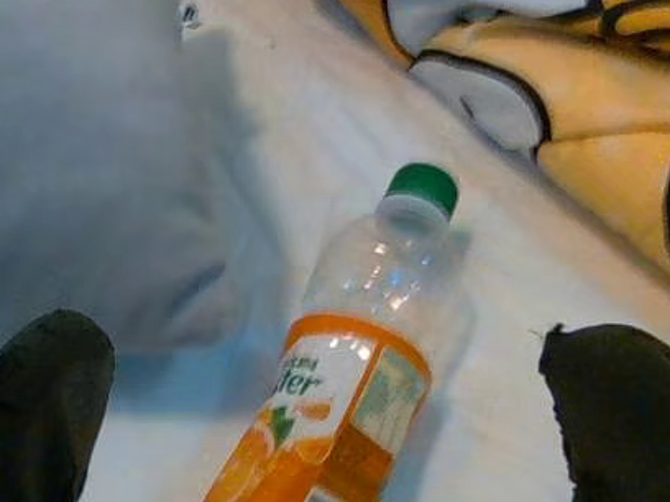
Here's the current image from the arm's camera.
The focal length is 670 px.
Depth to the bottle at pixel (325, 455), please. A rough figure will do. 19 cm.
Where along the depth axis is pixel (477, 473), counting from the camera? A rough figure will do. 23 cm.
Quick one: depth of pixel (28, 48)? A rough figure will do. 20 cm.
does the camera sit more than 50 cm from pixel (431, 181) No.
How much more distant from the viewpoint is pixel (348, 151) than pixel (621, 153)? A rough figure will do. 7 cm.
What is the distance between pixel (477, 473) and the bottle at pixel (325, 455), measured point to point? A rough figure will do. 7 cm.
